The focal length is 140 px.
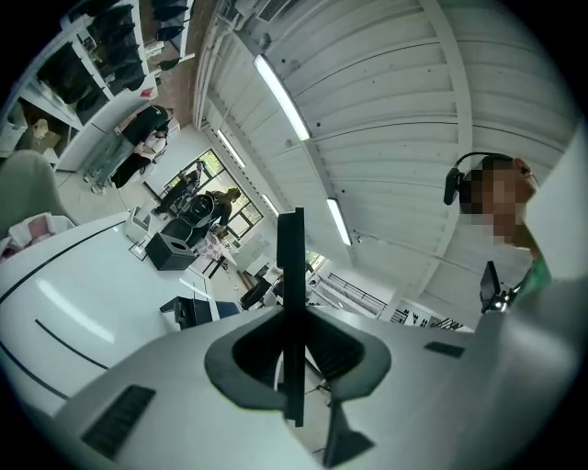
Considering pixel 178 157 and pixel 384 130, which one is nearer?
pixel 384 130

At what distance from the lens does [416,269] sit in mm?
2229

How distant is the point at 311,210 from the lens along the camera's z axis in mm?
3668

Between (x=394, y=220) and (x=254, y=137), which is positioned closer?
(x=394, y=220)

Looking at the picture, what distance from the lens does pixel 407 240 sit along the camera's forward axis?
2.017 metres

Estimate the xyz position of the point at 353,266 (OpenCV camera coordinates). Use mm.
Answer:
(1814, 887, 3955)

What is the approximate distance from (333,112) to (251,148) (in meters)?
2.558

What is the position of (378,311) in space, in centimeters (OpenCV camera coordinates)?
(189.9, 164.8, 257.6)

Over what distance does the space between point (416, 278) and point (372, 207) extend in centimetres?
197.3

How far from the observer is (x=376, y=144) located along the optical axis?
4.430ft

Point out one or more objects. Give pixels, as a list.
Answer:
- handset [292,302]

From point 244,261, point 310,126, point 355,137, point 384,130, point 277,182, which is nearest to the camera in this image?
point 384,130

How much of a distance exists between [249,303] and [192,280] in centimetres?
258.1

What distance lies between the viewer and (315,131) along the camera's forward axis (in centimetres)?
177.6

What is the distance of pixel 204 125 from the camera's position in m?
3.274

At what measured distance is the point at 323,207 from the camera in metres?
3.185

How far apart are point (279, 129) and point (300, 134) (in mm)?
998

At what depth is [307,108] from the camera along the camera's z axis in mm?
1534
